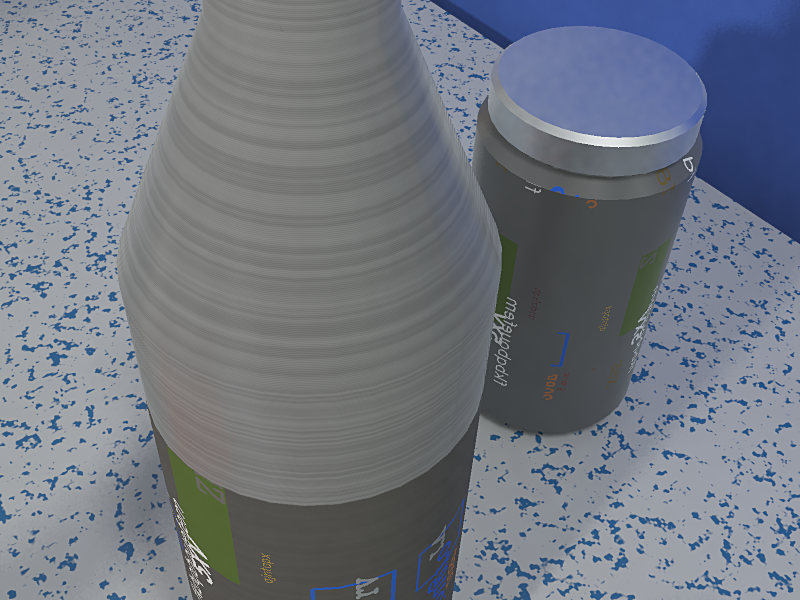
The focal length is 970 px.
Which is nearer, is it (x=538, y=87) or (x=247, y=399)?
(x=247, y=399)

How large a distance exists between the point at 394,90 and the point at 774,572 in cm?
27.6

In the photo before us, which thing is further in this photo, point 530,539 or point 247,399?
point 530,539

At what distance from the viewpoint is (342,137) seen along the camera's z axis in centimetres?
15.2

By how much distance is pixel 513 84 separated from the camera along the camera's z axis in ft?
1.02

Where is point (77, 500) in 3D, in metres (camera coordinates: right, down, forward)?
(-0.121, 0.075, 0.365)

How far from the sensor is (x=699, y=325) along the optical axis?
0.44 meters

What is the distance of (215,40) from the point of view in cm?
15.1

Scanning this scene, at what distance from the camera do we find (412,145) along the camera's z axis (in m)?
0.16

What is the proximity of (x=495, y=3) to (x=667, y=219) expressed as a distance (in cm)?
35.6

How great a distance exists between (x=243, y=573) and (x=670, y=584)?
0.19 m

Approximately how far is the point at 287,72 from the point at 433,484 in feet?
0.32

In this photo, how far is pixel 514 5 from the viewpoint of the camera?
62.0 cm

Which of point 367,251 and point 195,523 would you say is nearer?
point 367,251

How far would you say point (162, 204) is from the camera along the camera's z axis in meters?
0.17

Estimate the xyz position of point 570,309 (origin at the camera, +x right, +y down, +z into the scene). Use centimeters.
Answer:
(5.9, 0.3, 33.8)

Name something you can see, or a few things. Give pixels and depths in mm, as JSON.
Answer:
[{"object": "jar", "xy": [581, 213], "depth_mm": 308}]

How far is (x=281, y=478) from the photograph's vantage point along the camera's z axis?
186mm
